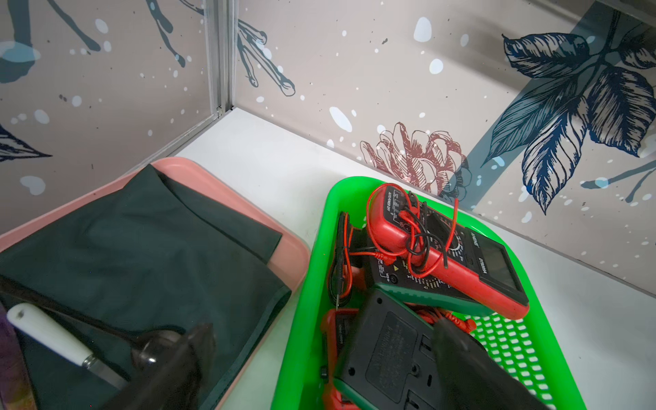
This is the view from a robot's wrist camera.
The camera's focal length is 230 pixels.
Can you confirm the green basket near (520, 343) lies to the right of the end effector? yes
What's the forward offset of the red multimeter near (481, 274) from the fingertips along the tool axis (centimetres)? Roughly 11.8cm ahead of the tips.
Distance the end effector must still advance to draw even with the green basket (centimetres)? Roughly 9.7cm.
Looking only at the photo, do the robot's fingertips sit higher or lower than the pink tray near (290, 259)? The robot's fingertips are lower in the photo.
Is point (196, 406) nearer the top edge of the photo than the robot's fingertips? No.
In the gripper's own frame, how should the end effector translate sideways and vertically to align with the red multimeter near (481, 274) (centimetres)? Shift 16.4cm to the right and 8.4cm down.
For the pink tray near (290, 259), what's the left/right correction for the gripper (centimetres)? Estimate: 4.5cm to the left.
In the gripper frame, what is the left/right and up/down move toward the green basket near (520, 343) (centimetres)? Move 21.7cm to the right and 15.8cm down.
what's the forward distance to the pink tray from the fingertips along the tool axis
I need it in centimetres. Estimated 18.2cm.
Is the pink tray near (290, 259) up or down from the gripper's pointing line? It's down.
